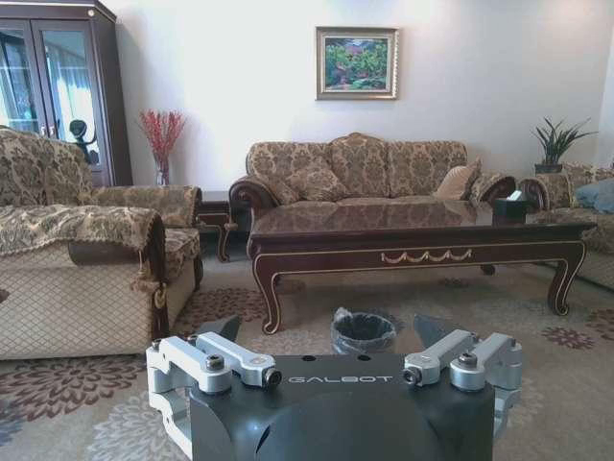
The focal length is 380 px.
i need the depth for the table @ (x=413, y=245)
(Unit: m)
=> Approx. 1.82 meters.
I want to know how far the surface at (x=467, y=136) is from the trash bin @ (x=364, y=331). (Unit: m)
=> Approx. 3.08 meters.
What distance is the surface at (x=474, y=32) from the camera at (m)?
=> Approx. 3.62 meters.
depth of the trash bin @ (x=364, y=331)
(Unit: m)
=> Approx. 1.44 meters.
